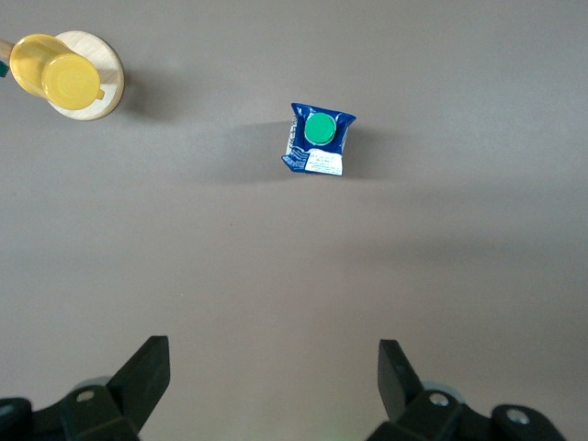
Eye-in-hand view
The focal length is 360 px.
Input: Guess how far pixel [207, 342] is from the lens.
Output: 25.1 in, roughly.
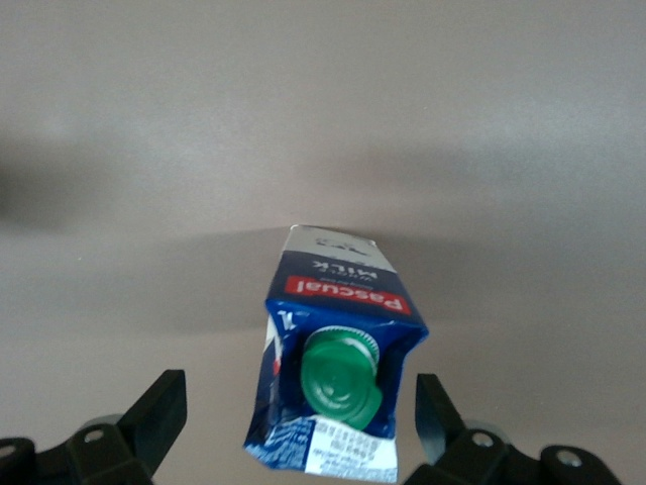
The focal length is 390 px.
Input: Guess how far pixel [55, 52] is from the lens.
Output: 12.1 in, roughly.
